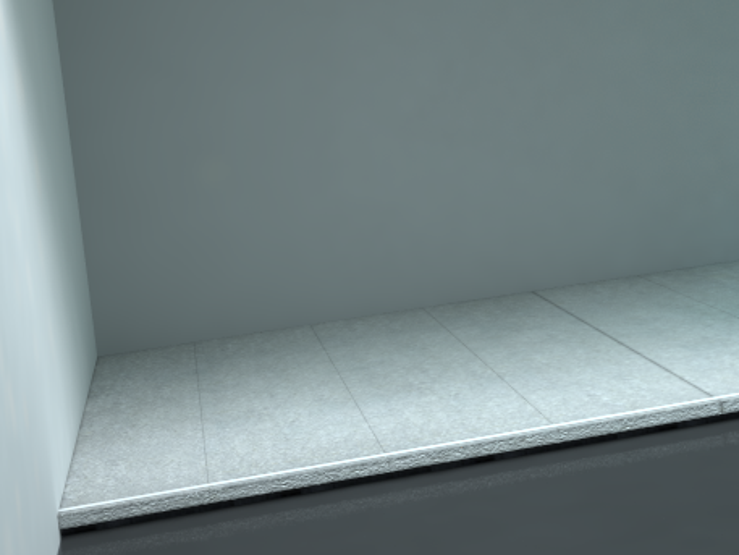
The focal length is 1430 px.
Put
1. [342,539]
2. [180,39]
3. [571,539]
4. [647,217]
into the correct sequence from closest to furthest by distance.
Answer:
[571,539]
[342,539]
[180,39]
[647,217]

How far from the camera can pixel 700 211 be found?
19.0 feet

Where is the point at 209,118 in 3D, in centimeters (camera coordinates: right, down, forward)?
(-61, -60, 548)

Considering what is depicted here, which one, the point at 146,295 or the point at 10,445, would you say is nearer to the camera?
the point at 10,445

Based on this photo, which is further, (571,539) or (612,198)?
(612,198)

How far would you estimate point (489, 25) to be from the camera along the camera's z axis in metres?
5.58

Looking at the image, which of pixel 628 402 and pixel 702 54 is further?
pixel 702 54

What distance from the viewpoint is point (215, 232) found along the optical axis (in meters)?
5.54

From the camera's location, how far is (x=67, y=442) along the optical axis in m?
4.01

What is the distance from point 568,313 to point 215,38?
1685mm

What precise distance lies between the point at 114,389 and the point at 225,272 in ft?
2.64

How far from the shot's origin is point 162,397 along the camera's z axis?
4706 millimetres

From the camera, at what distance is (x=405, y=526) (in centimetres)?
333

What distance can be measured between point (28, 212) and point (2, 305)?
28.6 inches

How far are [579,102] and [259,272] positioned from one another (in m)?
1.43

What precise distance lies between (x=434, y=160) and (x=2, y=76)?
2452 mm

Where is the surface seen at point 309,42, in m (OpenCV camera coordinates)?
(-0.23, -0.90, 5.49)

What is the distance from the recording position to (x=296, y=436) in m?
4.01

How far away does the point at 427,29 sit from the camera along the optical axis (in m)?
5.55

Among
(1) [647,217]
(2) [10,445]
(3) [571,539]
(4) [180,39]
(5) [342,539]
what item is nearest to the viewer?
(2) [10,445]

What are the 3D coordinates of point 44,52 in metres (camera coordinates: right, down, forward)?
(-1.06, -0.74, 4.72)

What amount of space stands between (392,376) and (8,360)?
5.80 ft

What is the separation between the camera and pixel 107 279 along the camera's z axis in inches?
217
